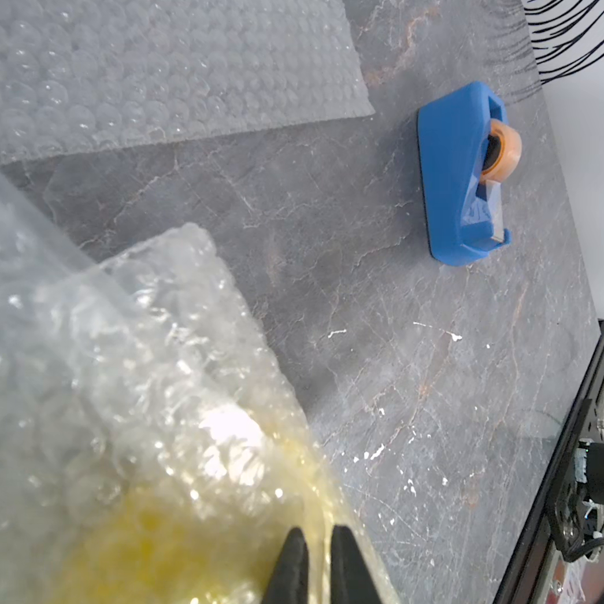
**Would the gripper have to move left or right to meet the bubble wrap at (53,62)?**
left

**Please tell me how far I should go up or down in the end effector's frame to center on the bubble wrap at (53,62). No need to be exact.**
up by 0.10 m

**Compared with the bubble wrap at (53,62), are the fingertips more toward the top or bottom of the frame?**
bottom

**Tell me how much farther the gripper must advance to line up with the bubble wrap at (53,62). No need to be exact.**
0.10 m

